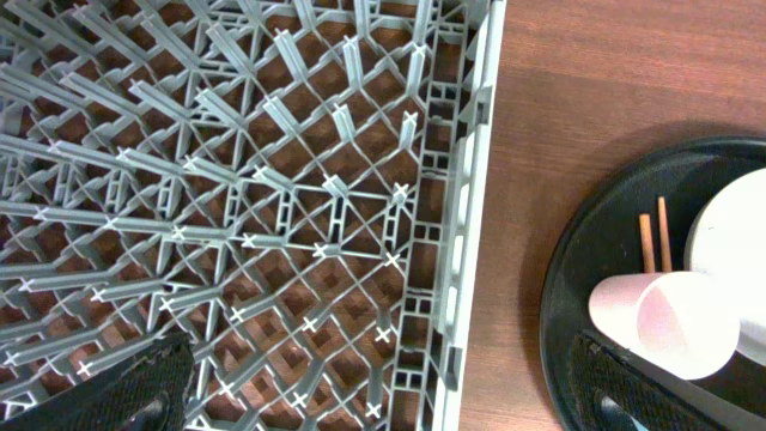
Question: How far is the fingertip position from the pink cup?
[A] 126 millimeters
[B] 423 millimeters
[C] 282 millimeters
[D] 188 millimeters
Answer: C

Question: Which way should I jog the tool to line it up with the white plate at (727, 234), left or right?
[A] right
[B] left
Answer: A

